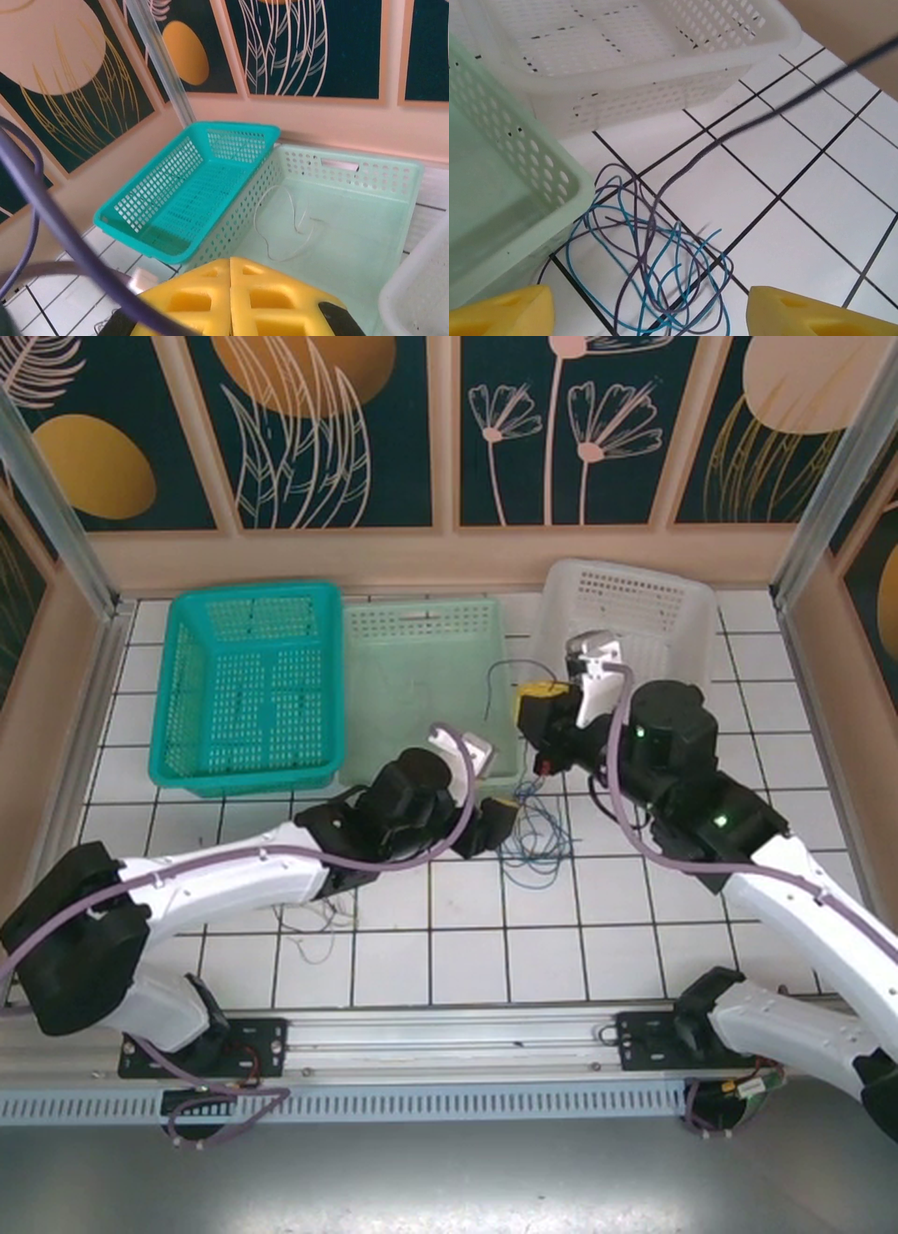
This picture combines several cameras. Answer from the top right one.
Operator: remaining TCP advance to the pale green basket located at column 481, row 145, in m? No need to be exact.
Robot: 0.19 m ahead.
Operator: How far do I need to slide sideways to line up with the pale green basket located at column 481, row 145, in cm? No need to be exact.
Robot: Roughly 14 cm to the left for the pale green basket located at column 481, row 145.
